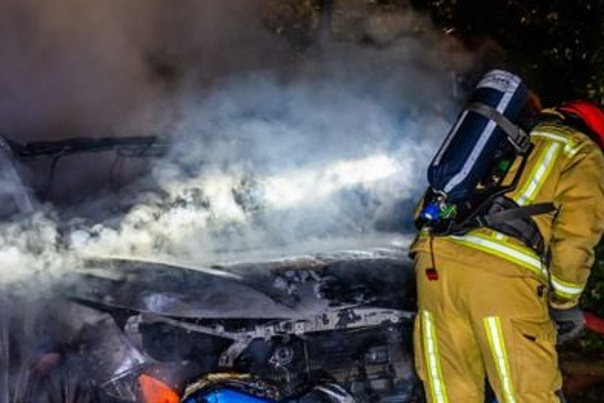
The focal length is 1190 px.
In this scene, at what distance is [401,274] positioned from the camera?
5.54 m

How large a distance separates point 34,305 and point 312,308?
4.23ft

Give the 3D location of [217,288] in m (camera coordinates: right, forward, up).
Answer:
(-0.37, 5.25, -0.39)

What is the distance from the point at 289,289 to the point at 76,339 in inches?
38.2

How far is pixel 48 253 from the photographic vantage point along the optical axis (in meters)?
5.59

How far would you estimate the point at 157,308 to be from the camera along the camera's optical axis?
507 centimetres

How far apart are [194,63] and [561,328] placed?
429 cm

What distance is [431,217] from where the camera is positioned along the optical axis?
4672 mm

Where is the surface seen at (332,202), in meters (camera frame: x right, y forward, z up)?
(0.18, 6.84, 0.00)

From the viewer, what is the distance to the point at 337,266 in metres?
5.62

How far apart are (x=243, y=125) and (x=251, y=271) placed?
165 centimetres

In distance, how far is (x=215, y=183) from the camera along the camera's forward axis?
6.55m

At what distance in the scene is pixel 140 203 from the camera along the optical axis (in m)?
6.31

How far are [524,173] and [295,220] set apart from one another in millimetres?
2242

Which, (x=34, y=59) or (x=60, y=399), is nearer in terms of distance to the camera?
(x=60, y=399)

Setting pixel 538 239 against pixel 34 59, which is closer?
pixel 538 239

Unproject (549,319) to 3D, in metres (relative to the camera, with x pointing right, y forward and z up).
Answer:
(0.97, 4.71, -0.46)

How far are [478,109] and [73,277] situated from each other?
6.54 feet

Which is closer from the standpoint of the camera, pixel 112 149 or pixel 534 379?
pixel 534 379

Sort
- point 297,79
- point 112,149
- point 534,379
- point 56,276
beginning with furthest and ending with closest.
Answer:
point 297,79 → point 112,149 → point 56,276 → point 534,379

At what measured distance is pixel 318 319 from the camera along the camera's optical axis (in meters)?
5.12

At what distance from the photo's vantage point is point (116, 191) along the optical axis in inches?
253

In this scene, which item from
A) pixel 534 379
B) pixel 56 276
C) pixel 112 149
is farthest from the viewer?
pixel 112 149
